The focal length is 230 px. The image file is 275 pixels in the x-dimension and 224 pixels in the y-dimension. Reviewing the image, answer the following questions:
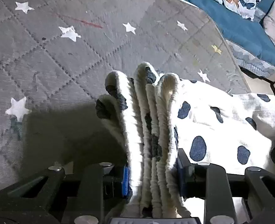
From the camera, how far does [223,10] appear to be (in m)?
1.70

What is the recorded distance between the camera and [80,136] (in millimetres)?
203

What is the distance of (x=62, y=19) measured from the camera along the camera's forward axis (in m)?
0.27

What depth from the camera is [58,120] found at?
0.20 metres

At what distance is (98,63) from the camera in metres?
0.26

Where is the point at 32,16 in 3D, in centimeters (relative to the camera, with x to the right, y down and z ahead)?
(-12.9, -11.3, 24.4)

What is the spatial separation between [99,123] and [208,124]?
3.92 inches

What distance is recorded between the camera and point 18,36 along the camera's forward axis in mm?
220

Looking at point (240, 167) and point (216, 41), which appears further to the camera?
point (216, 41)

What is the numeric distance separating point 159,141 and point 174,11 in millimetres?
376

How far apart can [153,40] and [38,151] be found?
0.774 feet

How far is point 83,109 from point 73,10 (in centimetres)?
15.3

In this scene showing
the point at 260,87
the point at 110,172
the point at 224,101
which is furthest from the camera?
the point at 260,87

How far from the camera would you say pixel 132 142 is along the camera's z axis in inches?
5.01

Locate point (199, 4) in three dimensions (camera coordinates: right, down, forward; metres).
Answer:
(0.431, -0.749, 1.460)

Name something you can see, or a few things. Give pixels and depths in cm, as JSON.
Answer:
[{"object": "waistband", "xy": [150, 116], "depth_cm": 13.5}]

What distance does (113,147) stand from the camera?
0.21m

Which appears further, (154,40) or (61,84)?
(154,40)
